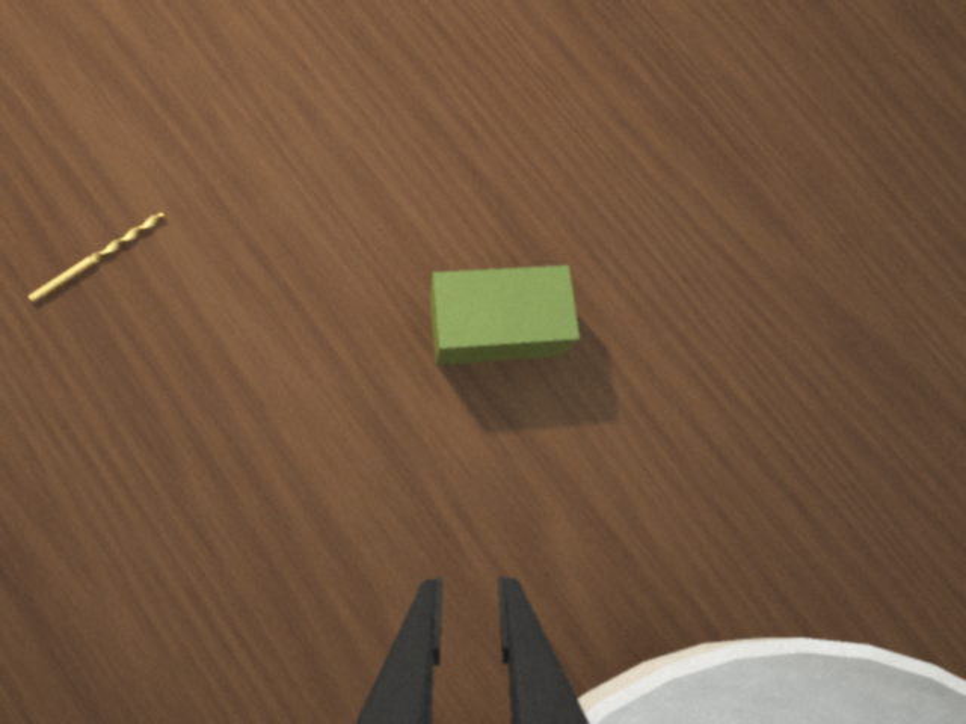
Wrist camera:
Am I to the right of the block at 503,314, meaning I should slide left? (Y/N)
=> N
How far forward of the tool tip is the drill bit at 91,261, along the tool axis, in millimetres?
=> 129 mm in the pointing direction.
How long is a straight line from the fingertips to the surface at 135,130, in millimetres?
=> About 218 mm from the surface at 135,130.
how much to nudge the hand left or right for the drill bit at 91,261
Answer in millimetres.
=> Roughly 133 mm left for the drill bit at 91,261.
How much approach distance remains between the fingertips and the block at 503,314, in millimetres?
=> 108 mm along the approach axis.
What distance along the pointing axis separates the jaws from the surface at 21,394, in millimetres?
=> Around 95 mm to go.
Side offset from my fingertips to the surface at 21,394, in millimetres?
=> Close to 150 mm left.
